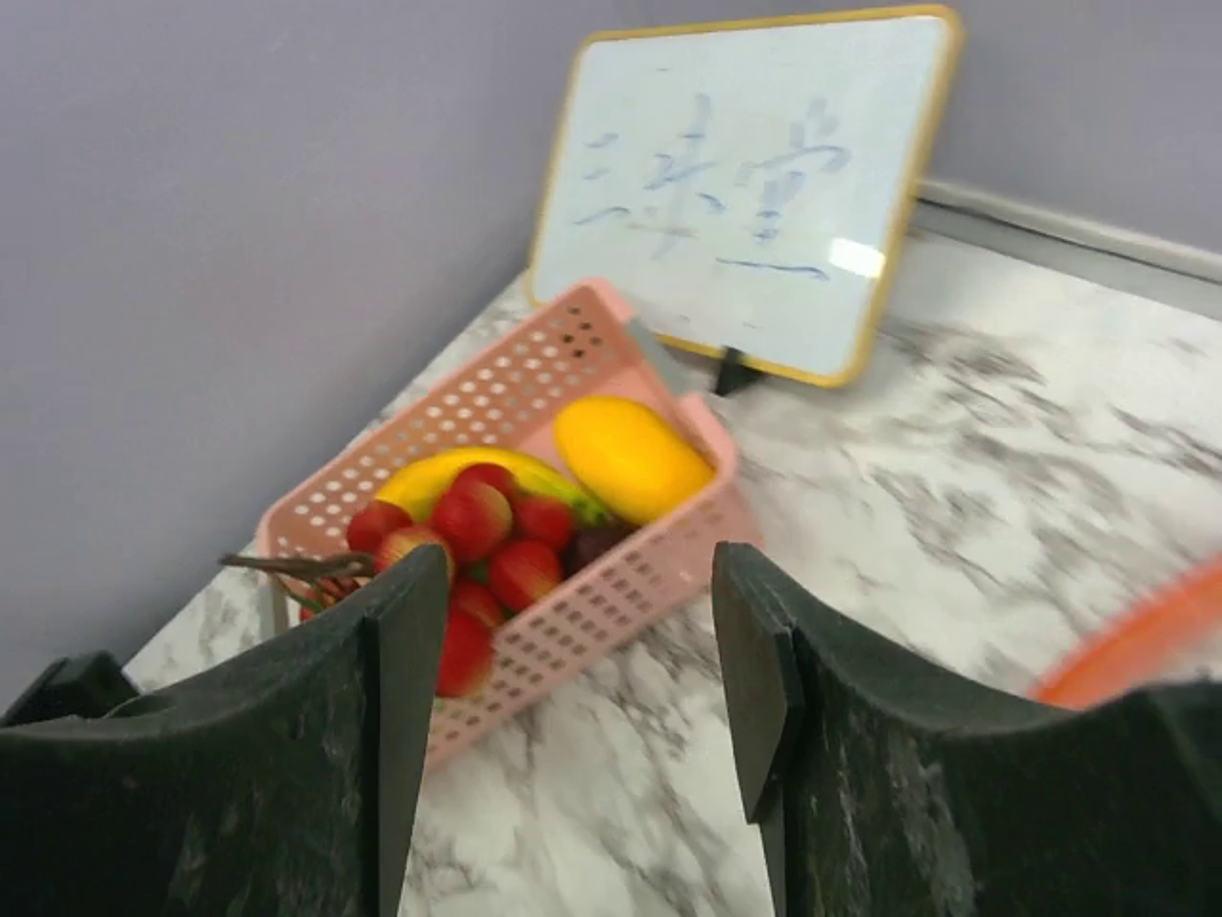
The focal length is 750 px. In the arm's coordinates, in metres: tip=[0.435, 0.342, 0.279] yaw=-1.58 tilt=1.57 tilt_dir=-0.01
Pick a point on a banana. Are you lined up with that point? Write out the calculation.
Banana: pixel (413, 488)
Where the gripper would land if lowered vertically: (846, 834)
Error right in the image ≈ -0.217 m
Error up in the image ≈ 0.216 m
Image right, in the arm's axes = (cos(yaw), sin(yaw)) = (cos(-1.58), sin(-1.58)) = (-0.009, -1.000)
Image up, in the arm's axes = (-sin(yaw), cos(yaw)) = (1.000, -0.009)
Move = error right * image right + error up * image up = -0.217 * (-0.009, -1.000) + 0.216 * (1.000, -0.009) = (0.218, 0.215) m
New position = tip + move = (0.435, 0.342) + (0.218, 0.215) = (0.653, 0.557) m
Length of the move = sqrt(0.218^2 + 0.215^2) = 0.306 m
Lined up (within 0.02 m)? 0.306 >= 0.02, so no
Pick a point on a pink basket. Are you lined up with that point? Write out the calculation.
Pink basket: pixel (583, 344)
Where the gripper would land if lowered vertically: (846, 834)
Error right in the image ≈ -0.105 m
Error up in the image ≈ 0.316 m
Image right, in the arm's axes = (cos(yaw), sin(yaw)) = (cos(-1.58), sin(-1.58)) = (-0.009, -1.000)
Image up, in the arm's axes = (-sin(yaw), cos(yaw)) = (1.000, -0.009)
Move = error right * image right + error up * image up = -0.105 * (-0.009, -1.000) + 0.316 * (1.000, -0.009) = (0.317, 0.102) m
New position = tip + move = (0.435, 0.342) + (0.317, 0.102) = (0.752, 0.444) m
Length of the move = sqrt(0.317^2 + 0.102^2) = 0.333 m
Lined up (within 0.02 m)? 0.333 >= 0.02, so no
